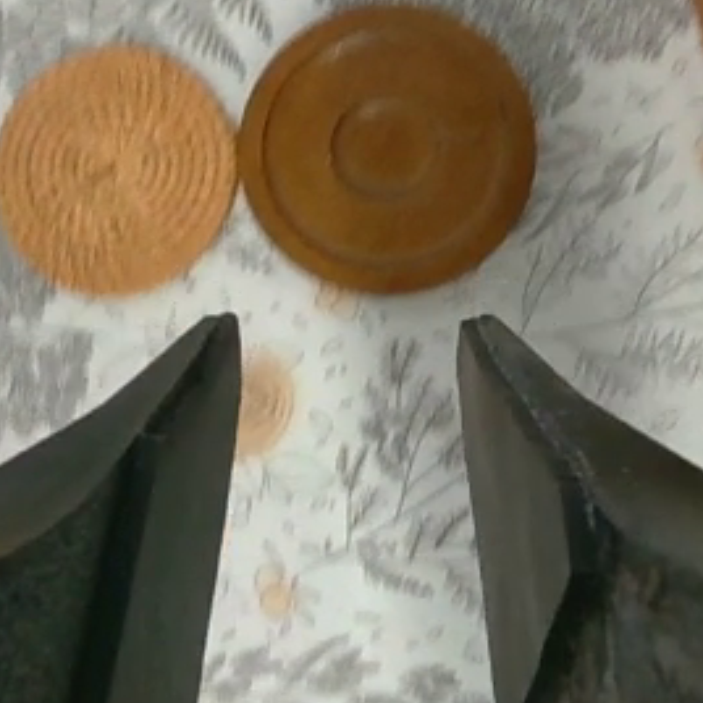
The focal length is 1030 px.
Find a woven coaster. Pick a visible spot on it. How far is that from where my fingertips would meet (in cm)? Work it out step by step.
Where the fingertips would meet: pixel (348, 339), depth ≈ 14.9 cm
Woven coaster: pixel (114, 153), depth ≈ 39.4 cm
Ahead = object depth − fingertip depth = 39.4 − 14.9 = 24.5 cm
Right of the fingertips ≈ -9.1 cm
Down from the fingertips ≈ -4.1 cm
Straight-line distance = √(ahead² + right² + down²) = √(24.5² + (-9.1)² + (-4.1)²) = 26.5 cm
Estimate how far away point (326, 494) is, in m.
0.367
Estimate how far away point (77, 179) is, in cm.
39.5
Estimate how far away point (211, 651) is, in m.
0.364
